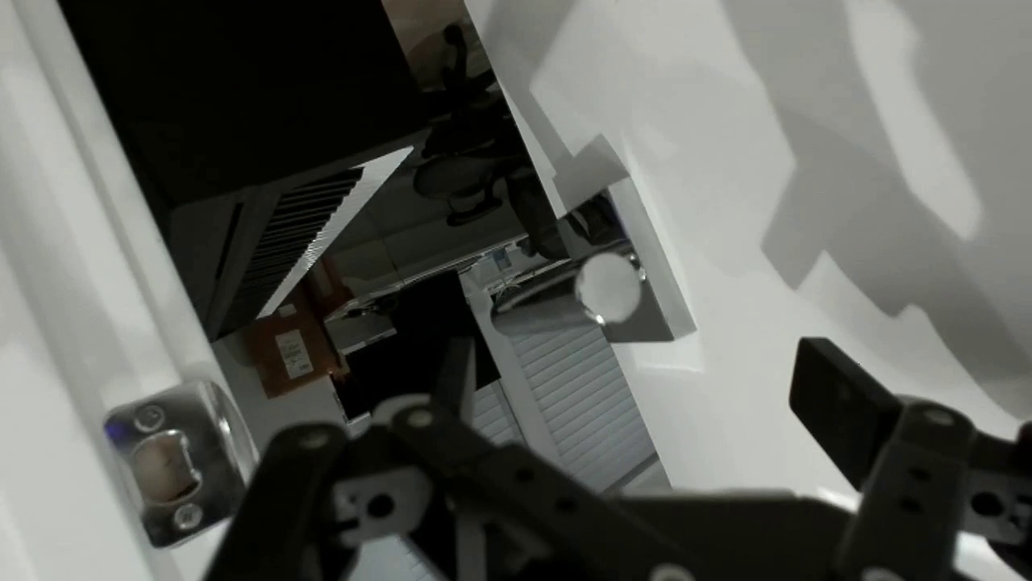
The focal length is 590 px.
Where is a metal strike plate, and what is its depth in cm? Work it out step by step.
Position in the image: (188, 458)
Edges: (161, 392), (211, 525)
Span in pixels = sqrt((211 - 161)^2 + (525 - 392)^2) = 142 px
True span ≈ 5.5 cm
Depth = focal length * true span / span in pixels = 590 * 5.5 / 142 = 22.9 cm
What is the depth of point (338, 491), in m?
0.102
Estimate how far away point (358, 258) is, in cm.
273.4
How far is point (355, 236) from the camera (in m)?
2.764
